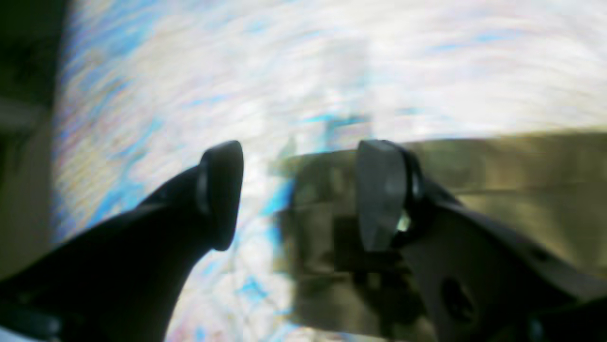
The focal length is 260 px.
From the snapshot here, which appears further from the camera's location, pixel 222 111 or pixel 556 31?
pixel 222 111

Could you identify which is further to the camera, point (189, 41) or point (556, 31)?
point (189, 41)

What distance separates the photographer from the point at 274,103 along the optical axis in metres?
0.253

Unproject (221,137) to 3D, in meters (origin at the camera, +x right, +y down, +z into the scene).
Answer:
(-0.092, -0.038, 0.271)

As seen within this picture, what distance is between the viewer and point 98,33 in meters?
0.378

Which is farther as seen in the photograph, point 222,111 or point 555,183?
point 222,111

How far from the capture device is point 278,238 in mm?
239

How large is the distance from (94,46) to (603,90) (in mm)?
572

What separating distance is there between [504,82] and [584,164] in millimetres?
73

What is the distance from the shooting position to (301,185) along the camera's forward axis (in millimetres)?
235

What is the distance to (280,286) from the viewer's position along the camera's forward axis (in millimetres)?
237

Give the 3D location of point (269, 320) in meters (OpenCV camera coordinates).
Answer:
(-0.036, 0.137, 0.240)

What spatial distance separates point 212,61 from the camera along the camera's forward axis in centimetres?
28.6

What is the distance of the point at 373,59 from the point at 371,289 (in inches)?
7.41

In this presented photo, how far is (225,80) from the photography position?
10.93 inches

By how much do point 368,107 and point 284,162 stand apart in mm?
90

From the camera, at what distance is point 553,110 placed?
0.171 meters

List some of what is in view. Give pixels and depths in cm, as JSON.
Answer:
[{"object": "cloth", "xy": [522, 190], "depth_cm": 16.9}]
